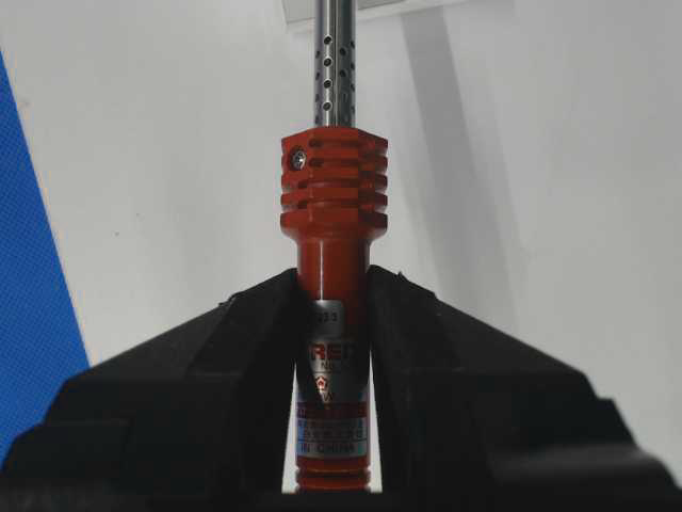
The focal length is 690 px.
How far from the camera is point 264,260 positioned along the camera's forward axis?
0.21 m

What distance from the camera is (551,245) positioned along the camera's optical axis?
0.22m

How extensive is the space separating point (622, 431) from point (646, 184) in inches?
6.39

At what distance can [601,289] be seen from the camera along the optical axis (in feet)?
0.72

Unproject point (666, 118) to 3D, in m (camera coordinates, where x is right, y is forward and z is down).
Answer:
(0.102, 0.213, -0.045)

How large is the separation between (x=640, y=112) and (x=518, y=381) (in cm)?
16.2

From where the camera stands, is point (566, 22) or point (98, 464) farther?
point (566, 22)

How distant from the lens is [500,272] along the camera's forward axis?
0.22 metres

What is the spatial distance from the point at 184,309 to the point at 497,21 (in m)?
0.13

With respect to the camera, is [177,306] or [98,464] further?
[177,306]

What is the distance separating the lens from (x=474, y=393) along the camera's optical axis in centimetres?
7.9

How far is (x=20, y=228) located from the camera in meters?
0.22

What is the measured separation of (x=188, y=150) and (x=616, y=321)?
145mm

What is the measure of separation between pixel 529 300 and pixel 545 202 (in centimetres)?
3.1

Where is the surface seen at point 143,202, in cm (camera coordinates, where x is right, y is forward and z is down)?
(-5.9, 21.2, -1.9)

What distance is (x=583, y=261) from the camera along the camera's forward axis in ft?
0.72

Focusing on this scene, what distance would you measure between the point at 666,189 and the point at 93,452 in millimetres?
199

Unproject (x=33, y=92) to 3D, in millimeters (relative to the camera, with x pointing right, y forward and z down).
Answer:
(-90, 206, -52)

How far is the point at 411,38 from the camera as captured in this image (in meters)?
0.21

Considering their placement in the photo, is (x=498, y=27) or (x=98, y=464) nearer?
(x=98, y=464)

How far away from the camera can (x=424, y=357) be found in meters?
0.09
